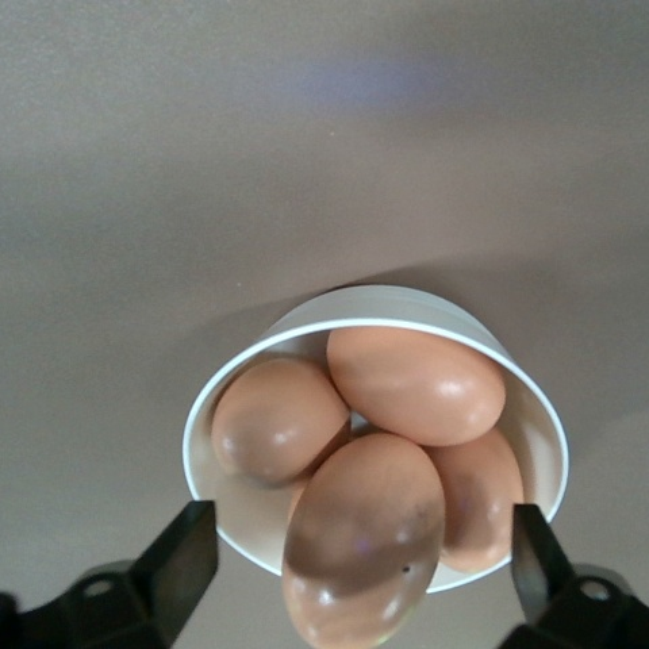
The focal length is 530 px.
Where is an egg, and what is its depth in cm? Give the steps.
Location: (365, 541)
Edges: (285, 541), (442, 541)
Size in the image = 442 - 285 = 157 px
True size ≈ 4.5 cm
Depth = focal length · true size / size in the image = 530 · 4.5 / 157 = 15.2 cm
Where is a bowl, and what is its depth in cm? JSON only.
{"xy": [234, 529], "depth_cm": 18.3}
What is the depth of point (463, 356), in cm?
15.2
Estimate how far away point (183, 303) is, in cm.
18.6
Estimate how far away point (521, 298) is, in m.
0.18
